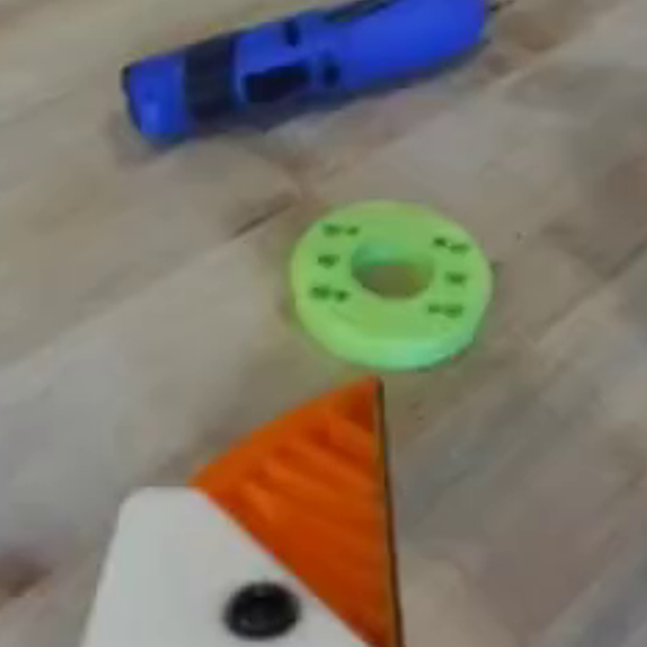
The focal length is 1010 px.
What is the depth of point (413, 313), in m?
0.43
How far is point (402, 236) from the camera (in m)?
0.46
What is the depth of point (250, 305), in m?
0.46
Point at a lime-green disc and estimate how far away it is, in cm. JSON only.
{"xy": [391, 272], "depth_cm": 46.9}
